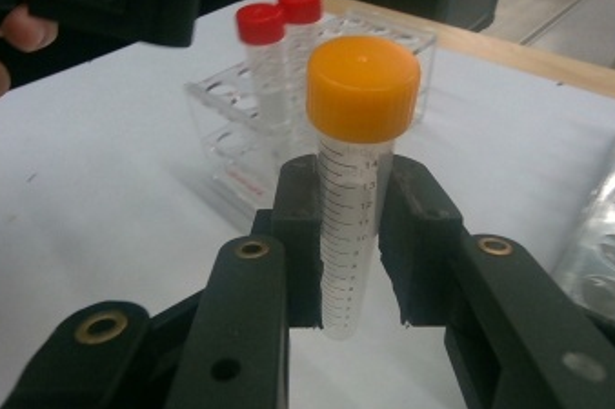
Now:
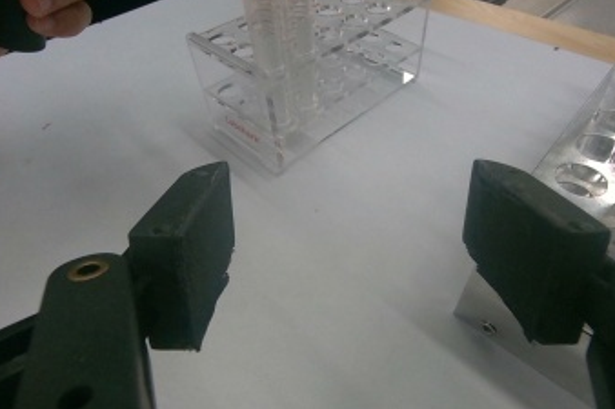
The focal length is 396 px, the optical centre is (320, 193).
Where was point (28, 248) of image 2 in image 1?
[8, 322]
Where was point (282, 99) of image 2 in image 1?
[288, 153]
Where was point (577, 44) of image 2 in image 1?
[578, 77]
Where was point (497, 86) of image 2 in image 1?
[505, 125]
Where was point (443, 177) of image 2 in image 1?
hidden
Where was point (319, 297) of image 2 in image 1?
[336, 374]
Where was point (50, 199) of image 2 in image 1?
[34, 262]
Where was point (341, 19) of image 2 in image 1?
hidden
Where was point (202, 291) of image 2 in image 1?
on the gripper
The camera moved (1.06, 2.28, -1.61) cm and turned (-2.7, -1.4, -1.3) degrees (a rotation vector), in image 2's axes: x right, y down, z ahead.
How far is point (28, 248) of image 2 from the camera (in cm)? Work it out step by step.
Same point in image 1: (8, 322)
Lens distortion: small
With the camera's turn undone = (8, 322) rotated by (2.7, 1.4, 1.3) degrees = (25, 293)
Shift in y = 293 − 248 = 45 px
Pixels from centre = 293 − 193 = 100 px
Depth = (focal length × move down − pixels from centre × move ahead) ÷ shift = (396 × 2.28 − 100 × (-1.61)) ÷ 45 = (902.88 − (-161)) ÷ 45 = 1063.88 ÷ 45 = 23.6 cm
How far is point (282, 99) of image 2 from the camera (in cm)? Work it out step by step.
Same point in image 1: (288, 153)
Lens distortion: small
With the camera's turn undone = (288, 153) rotated by (2.7, 1.4, 1.3) degrees = (299, 134)
Shift in y = 134 − 99 = 35 px
Pixels from centre = 134 − 193 = -59 px
Depth = (focal length × move down − pixels from centre × move ahead) ÷ shift = (396 × 2.28 − (-59) × (-1.61)) ÷ 35 = (902.88 − 94.99) ÷ 35 = 807.89 ÷ 35 = 23.1 cm
